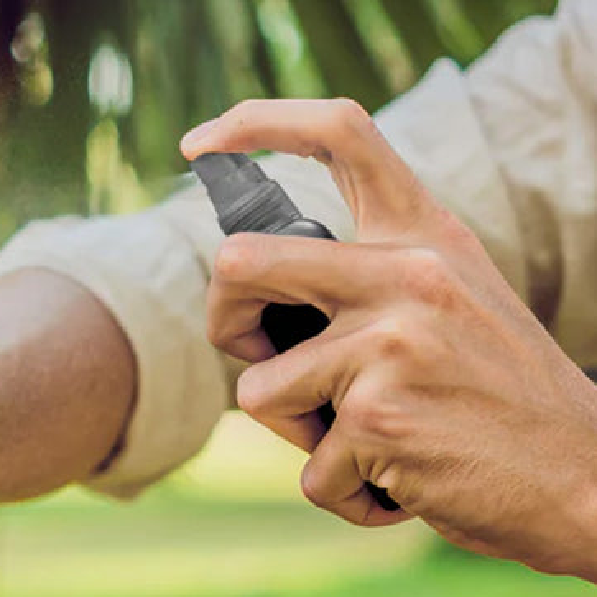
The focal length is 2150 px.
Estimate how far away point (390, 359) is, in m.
0.705
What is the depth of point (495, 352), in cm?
70.7
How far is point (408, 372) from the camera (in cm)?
70.5
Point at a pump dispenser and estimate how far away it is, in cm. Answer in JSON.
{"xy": [270, 216], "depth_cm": 71.3}
